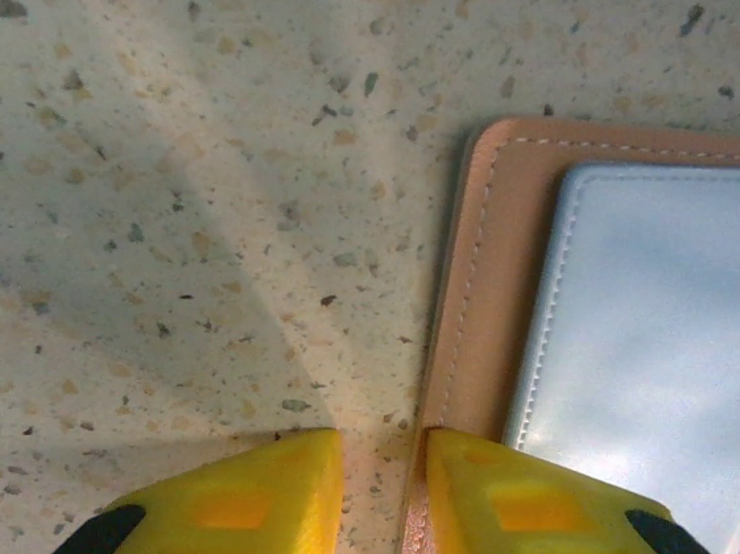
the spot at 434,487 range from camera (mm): 83
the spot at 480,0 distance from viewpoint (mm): 64
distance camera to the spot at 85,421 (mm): 81
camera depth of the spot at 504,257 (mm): 75
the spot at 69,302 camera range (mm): 73
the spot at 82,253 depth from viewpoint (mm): 70
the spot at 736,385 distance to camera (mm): 88
